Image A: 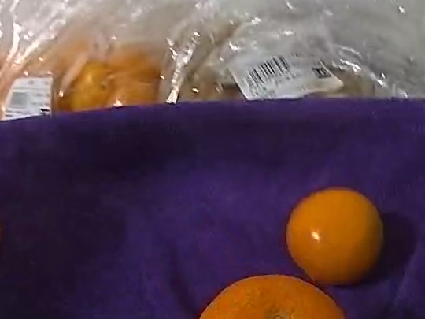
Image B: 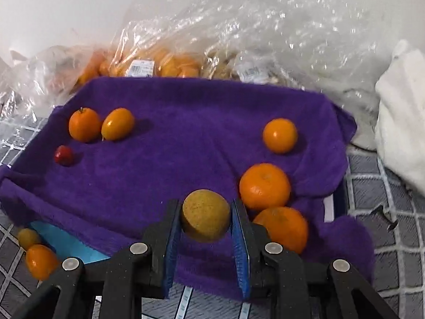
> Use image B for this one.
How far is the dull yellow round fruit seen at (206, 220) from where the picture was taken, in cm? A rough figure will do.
The dull yellow round fruit seen at (206, 220) is at a depth of 10 cm.
